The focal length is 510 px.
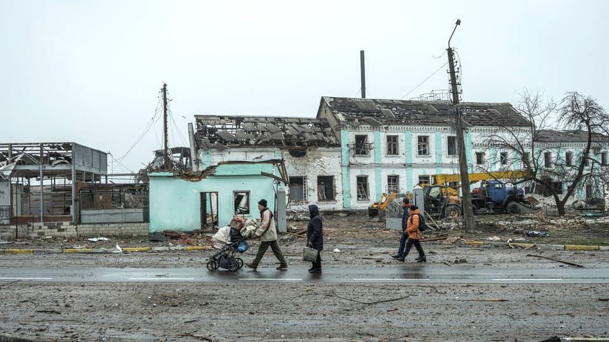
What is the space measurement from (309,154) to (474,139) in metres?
15.5

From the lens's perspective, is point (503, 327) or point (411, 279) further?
point (411, 279)

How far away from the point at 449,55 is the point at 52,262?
59.7 ft

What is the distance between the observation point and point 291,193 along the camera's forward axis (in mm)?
40500

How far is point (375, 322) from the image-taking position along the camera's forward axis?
7297 mm

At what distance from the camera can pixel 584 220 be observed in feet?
94.8

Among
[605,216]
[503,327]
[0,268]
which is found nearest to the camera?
[503,327]

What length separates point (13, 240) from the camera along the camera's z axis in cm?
2288

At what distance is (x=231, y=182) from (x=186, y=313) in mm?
17837

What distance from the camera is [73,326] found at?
7117 mm

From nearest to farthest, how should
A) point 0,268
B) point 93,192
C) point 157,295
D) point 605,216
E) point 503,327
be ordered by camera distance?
point 503,327 < point 157,295 < point 0,268 < point 93,192 < point 605,216

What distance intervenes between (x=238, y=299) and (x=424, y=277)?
15.2ft

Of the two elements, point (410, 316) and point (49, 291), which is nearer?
point (410, 316)

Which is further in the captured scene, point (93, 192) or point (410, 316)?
point (93, 192)

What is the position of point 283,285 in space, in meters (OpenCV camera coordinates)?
(-0.43, 2.32, 10.38)

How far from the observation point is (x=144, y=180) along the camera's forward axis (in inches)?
1462

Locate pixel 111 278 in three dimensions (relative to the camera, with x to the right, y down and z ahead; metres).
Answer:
(-4.29, 2.40, 11.43)

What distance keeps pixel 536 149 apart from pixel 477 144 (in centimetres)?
506

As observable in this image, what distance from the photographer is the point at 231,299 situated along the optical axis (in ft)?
29.2

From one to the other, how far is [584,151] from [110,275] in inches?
1216

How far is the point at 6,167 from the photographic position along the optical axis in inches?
966

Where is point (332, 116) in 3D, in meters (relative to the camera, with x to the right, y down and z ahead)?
(2.35, -4.62, 43.62)

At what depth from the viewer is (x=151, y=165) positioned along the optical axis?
41.5 m
